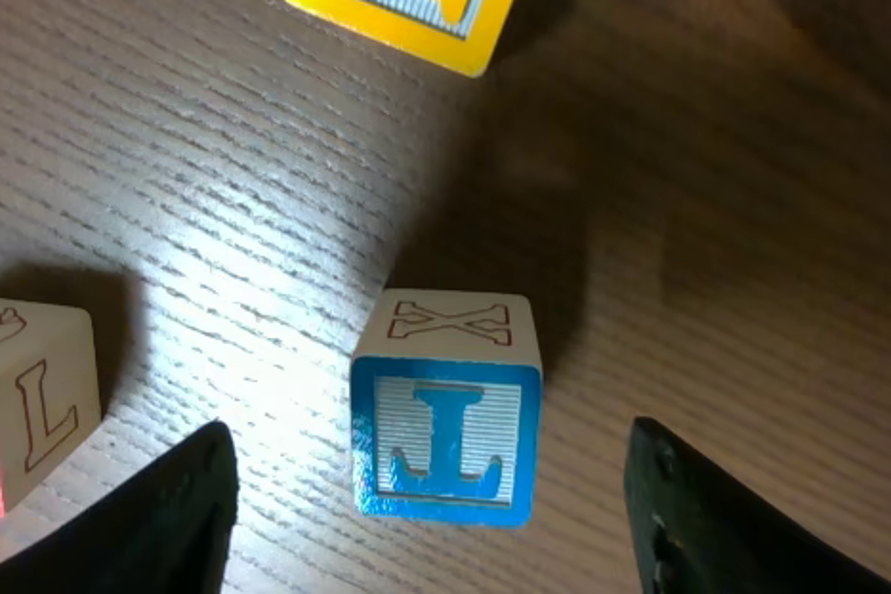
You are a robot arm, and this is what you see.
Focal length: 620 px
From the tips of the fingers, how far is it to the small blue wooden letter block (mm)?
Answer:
Approx. 16 mm.
